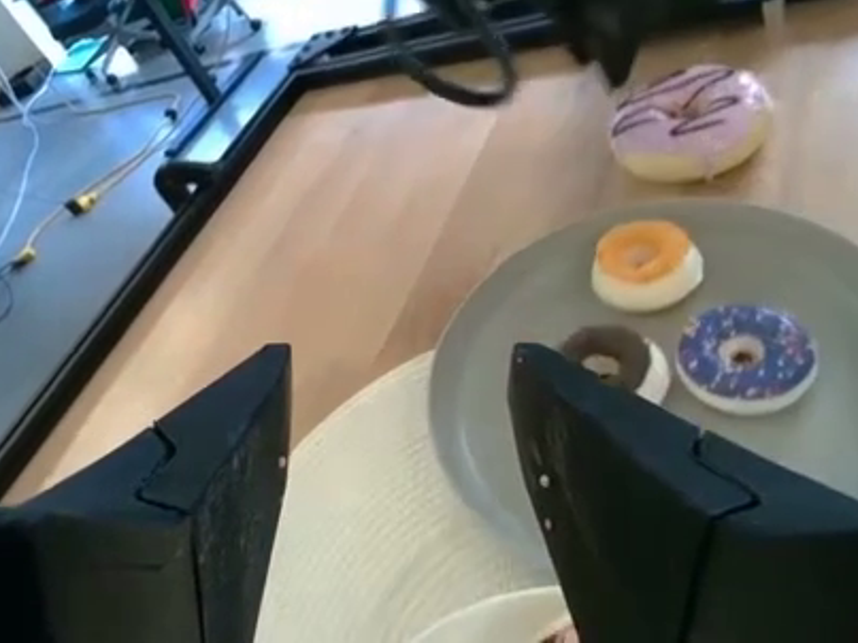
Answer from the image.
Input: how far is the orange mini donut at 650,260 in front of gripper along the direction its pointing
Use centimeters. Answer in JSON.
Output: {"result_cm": 21.4}
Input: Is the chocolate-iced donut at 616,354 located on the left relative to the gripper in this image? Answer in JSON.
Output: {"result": false}
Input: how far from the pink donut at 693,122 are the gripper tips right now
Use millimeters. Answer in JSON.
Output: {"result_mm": 358}
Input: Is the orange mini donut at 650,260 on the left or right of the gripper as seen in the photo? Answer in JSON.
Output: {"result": "right"}
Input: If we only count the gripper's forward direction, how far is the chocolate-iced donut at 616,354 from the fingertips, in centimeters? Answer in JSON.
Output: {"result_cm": 17.4}
